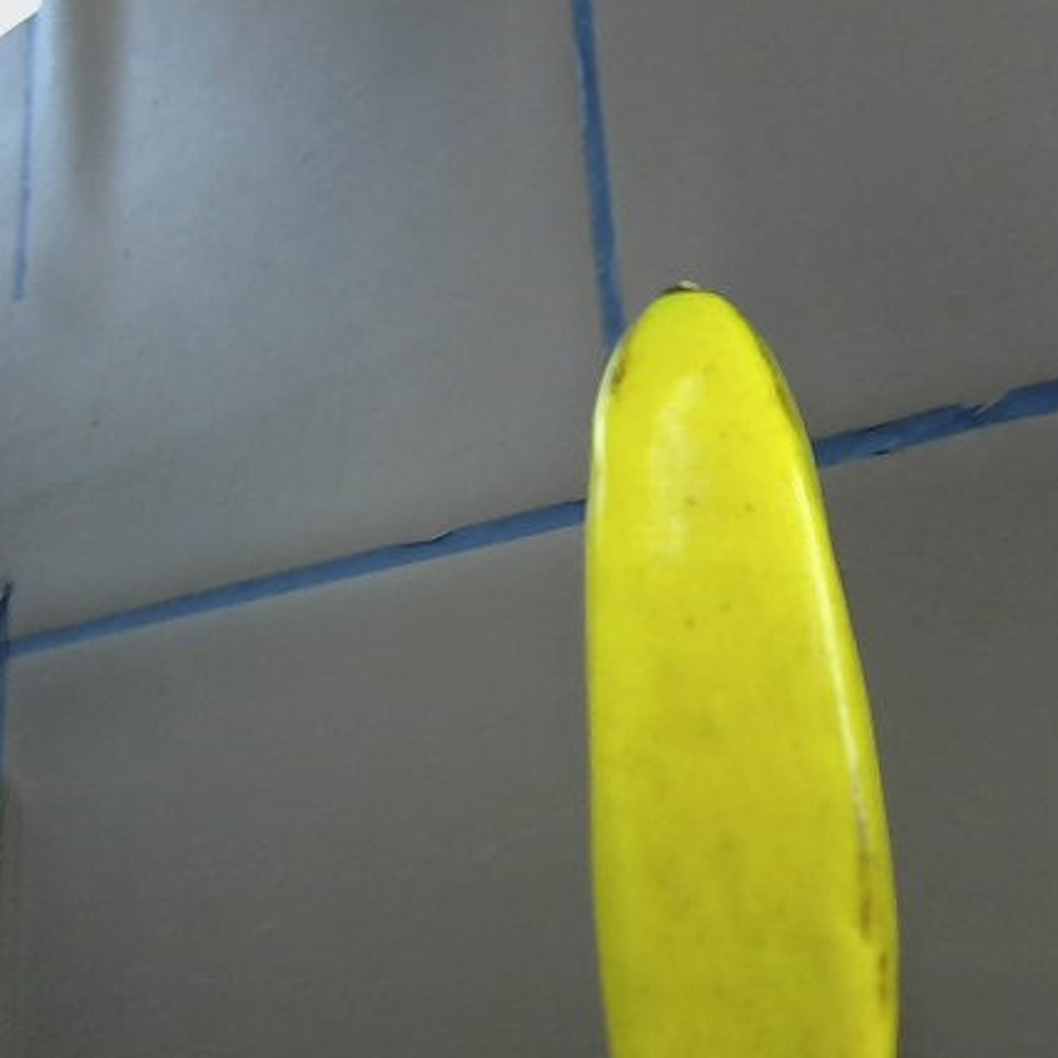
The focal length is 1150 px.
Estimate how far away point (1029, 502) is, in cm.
34.7
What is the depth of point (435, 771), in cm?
44.8
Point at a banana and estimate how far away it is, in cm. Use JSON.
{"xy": [746, 927], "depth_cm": 13.0}
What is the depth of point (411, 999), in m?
0.44
